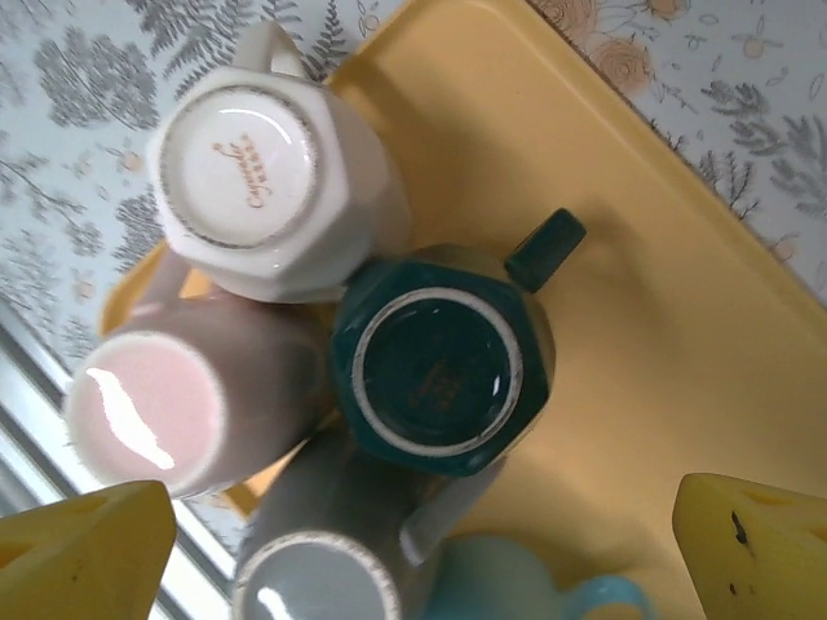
Query: Report the depth value at the inverted white mug seen at <265, 168>.
Result: About 14.3 cm
Query: Report the depth value at the flat yellow plastic tray seen at <622, 247>.
Result: About 24.3 cm
Query: Relative to the hand, does the flat yellow plastic tray seen at <622, 247> fall on the left or right?
Result: Right
Query: To point the jaws dead-on at the inverted white mug seen at <265, 168>, how much should they move horizontally and vertically in the gripper's frame?
Result: Left 4.4 cm; up 4.8 cm
